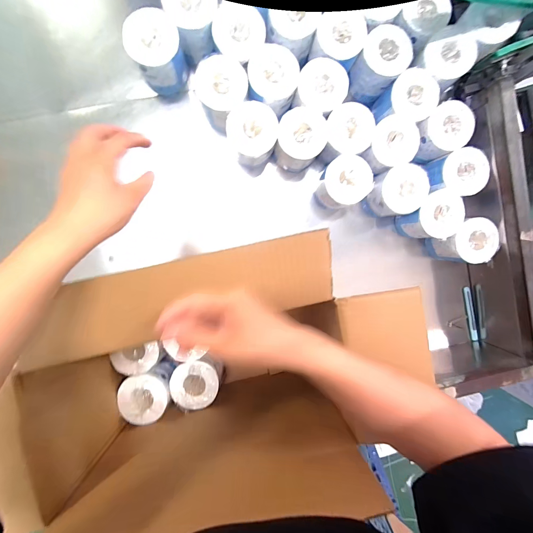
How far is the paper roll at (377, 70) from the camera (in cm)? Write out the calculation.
Edges: (400, 27), (360, 103)
Real span ~ 18.3 cm
Span in the image = sqrt((400 - 360)**2 + (103 - 27)**2) = 86 px
Focal length ~ 290 px
Depth = focal length * real span / span in the image = 290 * 18.3 / 86 = 61.7 cm
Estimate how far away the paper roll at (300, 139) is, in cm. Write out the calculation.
Edges: (299, 106), (299, 172)
Real span ~ 13.9 cm
Span in the image = 172 - 106 = 66 px
Depth = focal length * real span / span in the image = 290 * 13.9 / 66 = 61.1 cm
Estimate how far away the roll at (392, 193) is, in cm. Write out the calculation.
Edges: (366, 195), (427, 195)
Real span ~ 13.6 cm
Span in the image = 427 - 366 = 61 px
Depth = focal length * real span / span in the image = 290 * 13.6 / 61 = 64.7 cm
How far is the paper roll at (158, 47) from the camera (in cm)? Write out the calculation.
Edges: (132, 12), (184, 91)
Real span ~ 18.9 cm
Span in the image = sqrt((184 - 132)**2 + (91 - 12)**2) = 95 px
Depth = focal length * real span / span in the image = 290 * 18.9 / 95 = 57.7 cm
